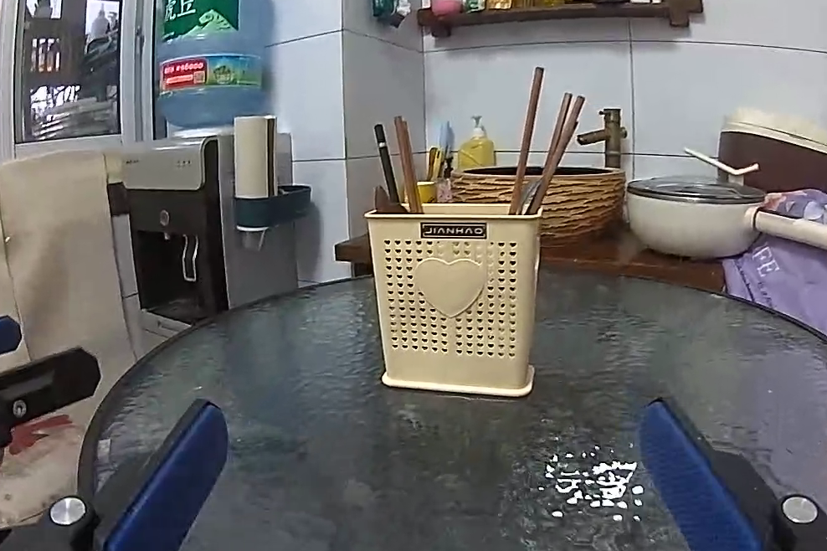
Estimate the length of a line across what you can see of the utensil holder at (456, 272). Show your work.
True size ≈ 13.2 cm
Opposite edges: (376, 294), (534, 301)
Size in the image = √((534 − 376)² + (301 − 294)²) = 158 px
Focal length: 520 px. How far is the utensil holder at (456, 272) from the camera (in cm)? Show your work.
Depth = focal length × true size ÷ size in the image = 520 × 13.2 ÷ 158 = 43.4 cm
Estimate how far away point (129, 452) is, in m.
0.329
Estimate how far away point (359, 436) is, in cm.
37.4
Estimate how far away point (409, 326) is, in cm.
43.8
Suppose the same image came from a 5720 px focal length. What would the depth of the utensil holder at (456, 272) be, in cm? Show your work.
Depth = focal length × true size ÷ size in the image = 5720 × 13.2 ÷ 158 = 477.9 cm
